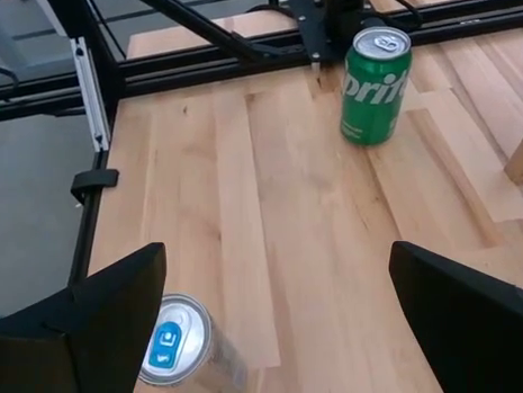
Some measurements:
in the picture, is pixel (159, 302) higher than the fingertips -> No.
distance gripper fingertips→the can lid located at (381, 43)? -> Roughly 32.6 centimeters.
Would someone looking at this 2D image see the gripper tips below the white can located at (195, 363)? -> No.
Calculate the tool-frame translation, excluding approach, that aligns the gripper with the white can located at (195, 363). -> Left: 4.0 centimeters and down: 10.2 centimeters.
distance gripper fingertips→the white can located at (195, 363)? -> Roughly 12.4 centimeters.
